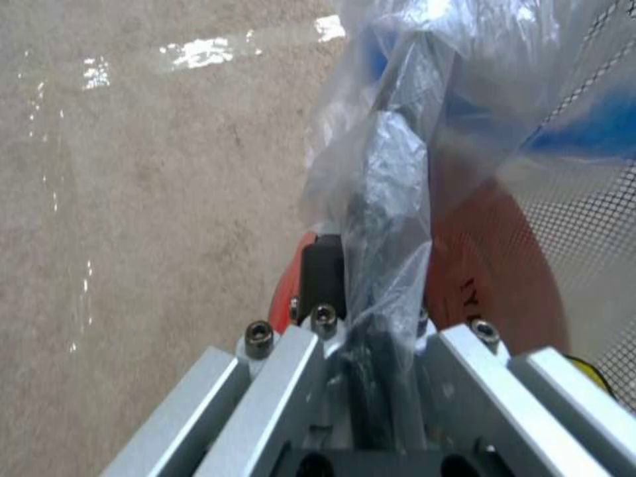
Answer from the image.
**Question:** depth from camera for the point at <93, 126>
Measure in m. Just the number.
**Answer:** 0.466

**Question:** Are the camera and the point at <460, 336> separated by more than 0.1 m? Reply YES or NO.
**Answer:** NO

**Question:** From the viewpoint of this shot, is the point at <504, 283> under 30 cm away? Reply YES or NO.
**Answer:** YES

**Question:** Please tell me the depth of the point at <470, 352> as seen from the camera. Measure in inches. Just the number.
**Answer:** 3.1

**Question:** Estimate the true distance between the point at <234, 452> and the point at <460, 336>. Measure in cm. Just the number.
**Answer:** 6.0

